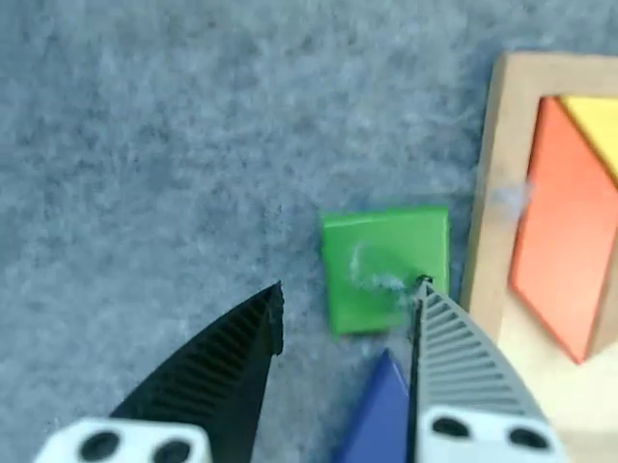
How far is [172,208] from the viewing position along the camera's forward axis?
128 mm

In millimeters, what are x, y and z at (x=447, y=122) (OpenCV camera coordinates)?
(38, -30, 119)

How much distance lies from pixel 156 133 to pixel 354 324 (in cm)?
7.8

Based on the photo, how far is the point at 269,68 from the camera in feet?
0.39

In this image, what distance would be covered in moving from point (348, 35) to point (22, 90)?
0.300ft

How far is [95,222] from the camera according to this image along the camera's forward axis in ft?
0.43

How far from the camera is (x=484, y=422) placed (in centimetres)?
7.4

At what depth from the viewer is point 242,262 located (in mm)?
131

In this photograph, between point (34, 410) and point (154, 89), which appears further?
point (34, 410)

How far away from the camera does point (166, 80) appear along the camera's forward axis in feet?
0.39

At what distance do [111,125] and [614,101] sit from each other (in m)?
0.13

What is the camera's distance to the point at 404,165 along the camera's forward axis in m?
0.12

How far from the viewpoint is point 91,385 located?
0.467 feet

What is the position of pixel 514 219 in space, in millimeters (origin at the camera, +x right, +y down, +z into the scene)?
(54, -3, 116)

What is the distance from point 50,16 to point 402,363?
0.462 ft

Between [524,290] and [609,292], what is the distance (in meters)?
0.02

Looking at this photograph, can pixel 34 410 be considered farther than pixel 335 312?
Yes

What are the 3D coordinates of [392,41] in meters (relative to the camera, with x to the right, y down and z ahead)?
(0.022, -0.050, 0.115)

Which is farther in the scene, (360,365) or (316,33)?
(360,365)

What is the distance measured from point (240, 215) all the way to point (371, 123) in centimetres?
4.5

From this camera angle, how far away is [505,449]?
2.68 inches
